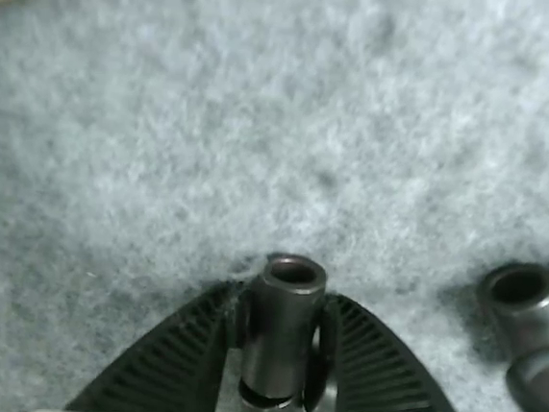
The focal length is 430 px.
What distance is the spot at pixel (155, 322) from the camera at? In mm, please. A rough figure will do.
Judging by eye, the spot at pixel (155, 322) is 114mm from the camera.
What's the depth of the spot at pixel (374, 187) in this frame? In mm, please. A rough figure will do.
Along the camera's viewing axis, the spot at pixel (374, 187) is 98mm out.
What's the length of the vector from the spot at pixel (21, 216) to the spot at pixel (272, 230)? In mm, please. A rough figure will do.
Straight-line distance, the spot at pixel (21, 216) to the spot at pixel (272, 230): 60mm.
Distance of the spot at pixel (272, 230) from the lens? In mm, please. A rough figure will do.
The distance between the lens and the spot at pixel (272, 230) is 103mm.
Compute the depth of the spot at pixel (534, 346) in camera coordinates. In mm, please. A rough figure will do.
The camera is separated from the spot at pixel (534, 346) by 98mm.
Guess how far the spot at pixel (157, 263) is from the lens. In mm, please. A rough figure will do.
The camera sees the spot at pixel (157, 263) at a depth of 107mm.
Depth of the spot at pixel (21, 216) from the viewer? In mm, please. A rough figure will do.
Seen from the camera, the spot at pixel (21, 216) lies at a depth of 104mm.
